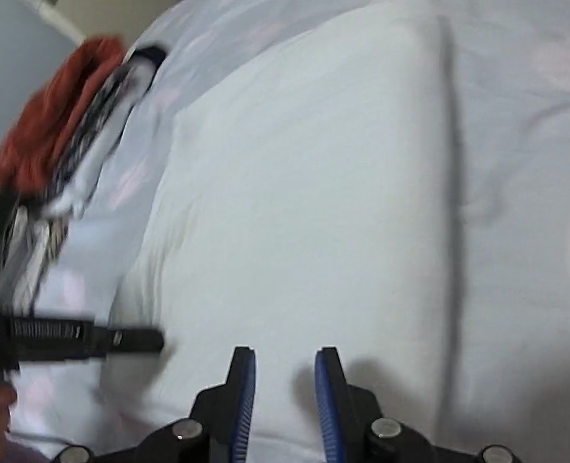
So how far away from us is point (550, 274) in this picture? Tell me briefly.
Roughly 15.8 cm from the viewpoint.
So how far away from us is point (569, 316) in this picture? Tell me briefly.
Roughly 14.3 cm from the viewpoint.
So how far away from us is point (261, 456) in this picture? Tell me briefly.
Roughly 18.8 cm from the viewpoint.
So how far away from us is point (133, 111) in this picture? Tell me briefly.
Roughly 53.8 cm from the viewpoint.
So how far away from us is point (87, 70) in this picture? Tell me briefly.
Roughly 50.8 cm from the viewpoint.
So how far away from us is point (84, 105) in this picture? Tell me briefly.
Roughly 48.4 cm from the viewpoint.
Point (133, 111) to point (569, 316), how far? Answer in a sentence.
My estimate is 59.2 cm.
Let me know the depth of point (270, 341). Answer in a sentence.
Point (270, 341) sits about 18.4 cm away.
